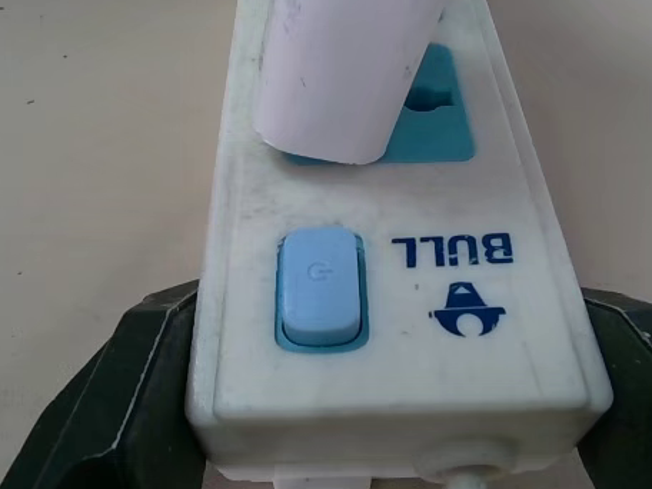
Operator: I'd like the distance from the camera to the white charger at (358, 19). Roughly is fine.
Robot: Roughly 8 cm.
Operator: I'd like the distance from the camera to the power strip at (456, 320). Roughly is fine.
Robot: Roughly 8 cm.
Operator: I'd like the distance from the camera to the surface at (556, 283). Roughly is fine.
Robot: Roughly 8 cm.
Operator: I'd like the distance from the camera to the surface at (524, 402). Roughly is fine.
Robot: Roughly 7 cm.
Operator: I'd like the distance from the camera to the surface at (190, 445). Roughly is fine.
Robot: Roughly 7 cm.
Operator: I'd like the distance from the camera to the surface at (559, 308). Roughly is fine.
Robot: Roughly 8 cm.
